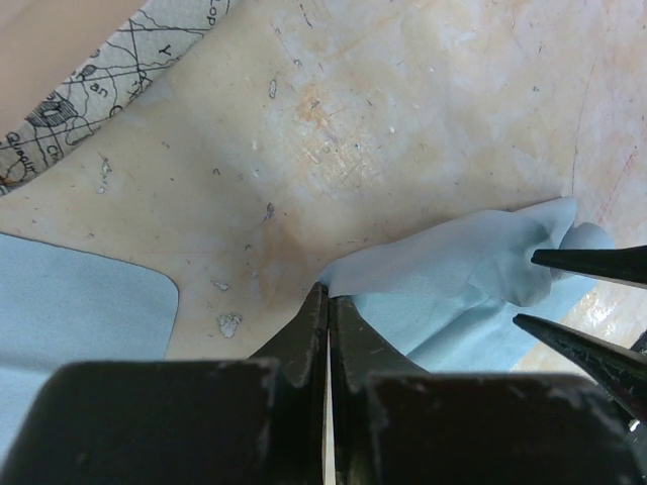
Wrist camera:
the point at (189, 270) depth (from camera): 13.6 cm
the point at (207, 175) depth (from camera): 13.4 cm
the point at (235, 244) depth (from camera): 14.0 cm
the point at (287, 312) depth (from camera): 15.0 cm
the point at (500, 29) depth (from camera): 16.3 cm
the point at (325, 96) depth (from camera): 14.3 cm
